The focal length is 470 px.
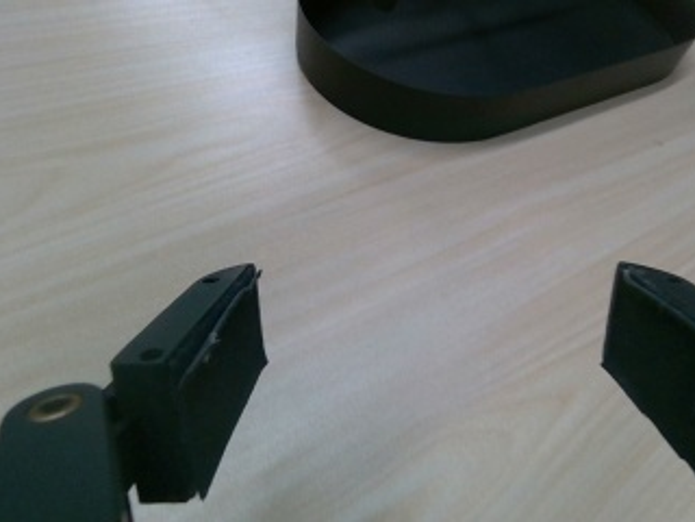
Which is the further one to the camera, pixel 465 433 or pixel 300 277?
pixel 300 277

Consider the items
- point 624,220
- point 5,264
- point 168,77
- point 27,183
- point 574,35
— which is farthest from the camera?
point 574,35

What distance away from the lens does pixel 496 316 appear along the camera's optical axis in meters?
0.185

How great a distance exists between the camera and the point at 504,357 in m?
0.175

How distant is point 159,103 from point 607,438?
0.242 m

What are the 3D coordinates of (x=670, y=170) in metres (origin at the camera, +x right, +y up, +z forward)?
(0.181, 0.051, 0.249)

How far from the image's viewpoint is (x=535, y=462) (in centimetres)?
15.4

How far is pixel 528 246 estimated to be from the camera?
0.207m

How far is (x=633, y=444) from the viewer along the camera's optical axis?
15.9 cm

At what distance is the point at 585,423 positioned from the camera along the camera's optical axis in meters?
0.162

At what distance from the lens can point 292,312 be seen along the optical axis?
0.586ft

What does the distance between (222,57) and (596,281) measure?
0.729ft

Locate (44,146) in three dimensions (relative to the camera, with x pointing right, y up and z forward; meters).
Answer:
(-0.129, 0.049, 0.213)

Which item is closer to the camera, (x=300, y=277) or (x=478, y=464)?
(x=478, y=464)

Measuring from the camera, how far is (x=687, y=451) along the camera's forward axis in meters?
0.071

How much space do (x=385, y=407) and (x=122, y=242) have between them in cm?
11.8

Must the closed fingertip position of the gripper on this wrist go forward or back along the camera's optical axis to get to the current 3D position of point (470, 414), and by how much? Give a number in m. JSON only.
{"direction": "forward", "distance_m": 0.049}

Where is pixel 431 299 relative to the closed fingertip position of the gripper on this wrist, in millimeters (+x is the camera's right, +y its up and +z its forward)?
(14, -8, 75)

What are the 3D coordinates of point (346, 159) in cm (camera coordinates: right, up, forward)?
(0.0, 4.8, 22.7)

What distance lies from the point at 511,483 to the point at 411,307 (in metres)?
0.070

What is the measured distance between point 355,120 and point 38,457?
21.3cm

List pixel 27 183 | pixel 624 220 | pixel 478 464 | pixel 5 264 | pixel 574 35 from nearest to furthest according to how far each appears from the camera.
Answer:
pixel 478 464, pixel 5 264, pixel 27 183, pixel 624 220, pixel 574 35

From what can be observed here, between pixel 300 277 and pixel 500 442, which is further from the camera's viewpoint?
pixel 300 277

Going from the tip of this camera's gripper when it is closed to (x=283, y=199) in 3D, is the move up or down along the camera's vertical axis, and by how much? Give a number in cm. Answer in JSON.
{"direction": "up", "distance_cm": 3.5}

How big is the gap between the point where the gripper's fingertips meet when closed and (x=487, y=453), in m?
0.076

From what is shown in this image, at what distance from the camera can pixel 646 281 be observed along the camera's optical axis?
0.081m

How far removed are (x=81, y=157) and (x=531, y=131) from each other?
22.2 cm
